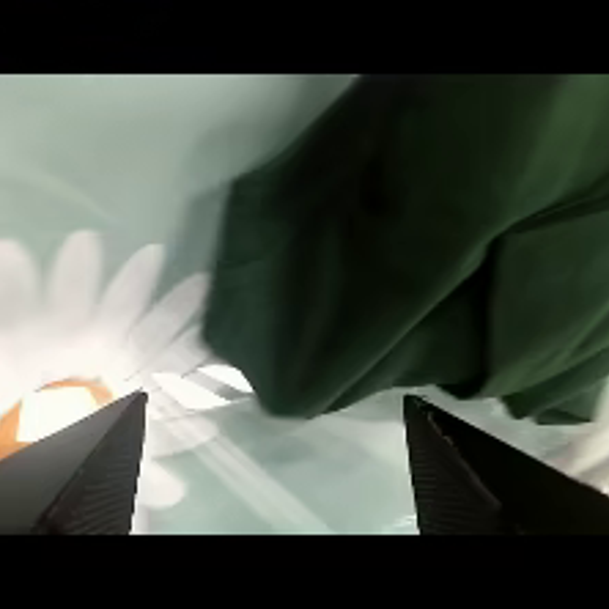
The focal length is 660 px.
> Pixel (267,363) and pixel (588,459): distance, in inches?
19.1 in
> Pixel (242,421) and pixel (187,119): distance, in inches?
4.3 in
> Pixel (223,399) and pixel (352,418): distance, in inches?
3.2 in
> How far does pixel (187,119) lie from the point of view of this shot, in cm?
17.4 cm
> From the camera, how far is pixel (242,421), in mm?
234 mm
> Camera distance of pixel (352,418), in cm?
28.6 cm
